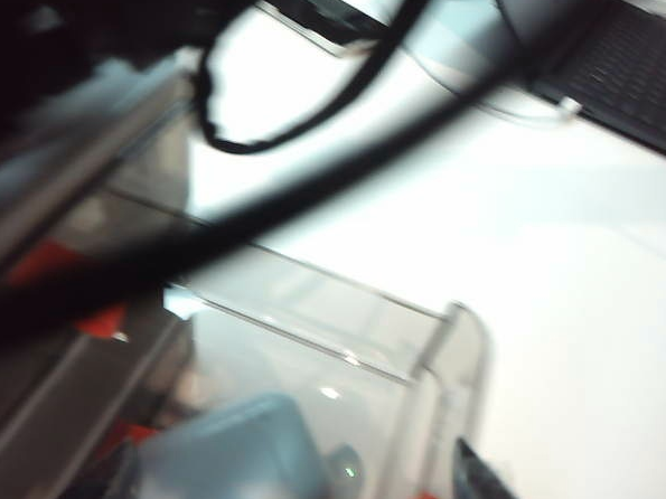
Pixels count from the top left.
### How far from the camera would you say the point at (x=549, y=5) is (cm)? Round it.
about 49 cm

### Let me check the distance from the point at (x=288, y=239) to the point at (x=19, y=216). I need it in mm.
about 207 mm

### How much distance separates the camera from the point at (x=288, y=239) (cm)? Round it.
about 30 cm

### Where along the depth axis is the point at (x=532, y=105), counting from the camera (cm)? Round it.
about 45 cm

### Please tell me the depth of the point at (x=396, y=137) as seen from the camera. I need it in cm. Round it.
about 39 cm

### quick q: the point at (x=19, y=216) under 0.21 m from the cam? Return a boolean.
true

